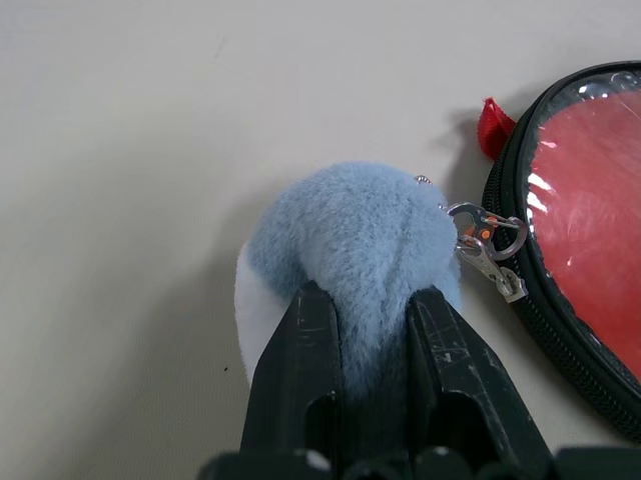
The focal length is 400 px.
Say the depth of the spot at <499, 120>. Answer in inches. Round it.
7 inches.

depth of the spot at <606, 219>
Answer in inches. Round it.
Approximately 6 inches.

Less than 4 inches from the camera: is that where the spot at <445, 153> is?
No.

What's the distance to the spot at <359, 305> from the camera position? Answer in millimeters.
Maybe 76 millimeters.

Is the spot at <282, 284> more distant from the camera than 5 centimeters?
Yes.

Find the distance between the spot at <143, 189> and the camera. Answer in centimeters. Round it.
15 centimeters, roughly.

